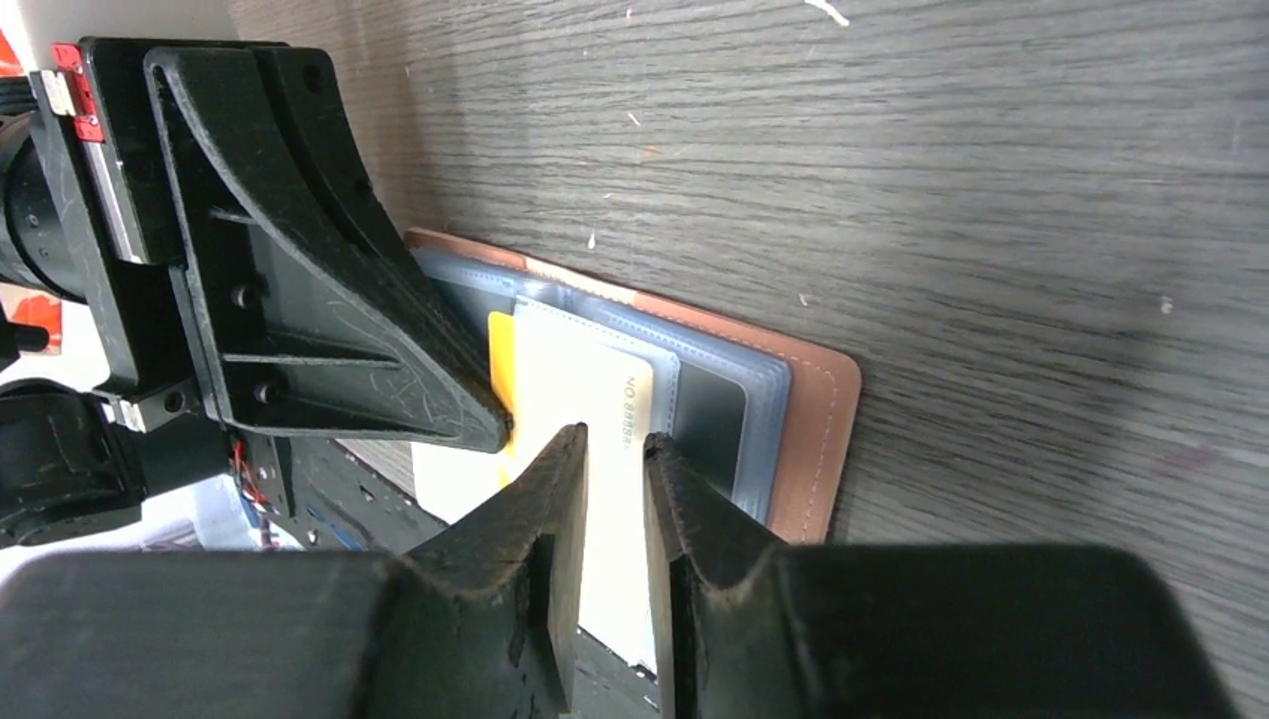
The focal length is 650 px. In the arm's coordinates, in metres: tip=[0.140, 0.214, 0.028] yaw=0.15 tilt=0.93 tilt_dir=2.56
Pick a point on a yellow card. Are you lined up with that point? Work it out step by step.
Yellow card: at (502, 367)
Where the gripper would land if lowered vertically: (634, 437)
Gap right in the picture ≈ -0.046 m
Gap up in the picture ≈ 0.008 m
Picture right, in the arm's axes = (cos(yaw), sin(yaw)) = (cos(0.15), sin(0.15)) = (0.989, 0.149)
Picture up, in the arm's axes = (-sin(yaw), cos(yaw)) = (-0.149, 0.989)
Move = gap right × picture right + gap up × picture up = -0.046 × (0.989, 0.149) + 0.008 × (-0.149, 0.989) = (-0.047, 0.001) m
New position = tip + move = (0.140, 0.214) + (-0.047, 0.001) = (0.093, 0.215) m
Distance to move = √((-0.047)² + 0.001²) = 0.047 m
Lined up (within 0.02 m)? 0.047 ≥ 0.02, so no
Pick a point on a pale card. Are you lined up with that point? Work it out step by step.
Pale card: at (584, 382)
Where the gripper would land if lowered vertically: (634, 437)
Gap right in the picture ≈ -0.017 m
Gap up in the picture ≈ 0.010 m
Picture right, in the arm's axes = (cos(yaw), sin(yaw)) = (cos(0.15), sin(0.15)) = (0.989, 0.149)
Picture up, in the arm's axes = (-sin(yaw), cos(yaw)) = (-0.149, 0.989)
Move = gap right × picture right + gap up × picture up = -0.017 × (0.989, 0.149) + 0.010 × (-0.149, 0.989) = (-0.018, 0.007) m
New position = tip + move = (0.140, 0.214) + (-0.018, 0.007) = (0.122, 0.221) m
Distance to move = √((-0.018)² + 0.007²) = 0.019 m
Lined up (within 0.02 m)? 0.019 < 0.02, so yes
